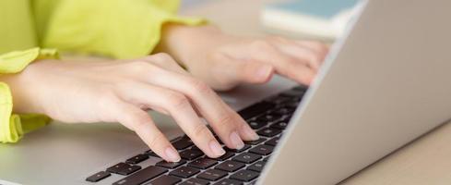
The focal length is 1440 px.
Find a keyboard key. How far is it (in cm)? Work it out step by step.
Pixel: (255, 109)
Edge pixels: (240, 115), (273, 104)
Span in the image = sqrt((273 - 240)**2 + (115 - 104)**2) = 35 px
True span ~ 3.0 cm
Depth = focal length * true span / span in the image = 1440 * 3.0 / 35 = 123.4 cm
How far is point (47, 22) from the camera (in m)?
1.47
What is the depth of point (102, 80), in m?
1.17
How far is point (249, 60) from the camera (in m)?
1.29
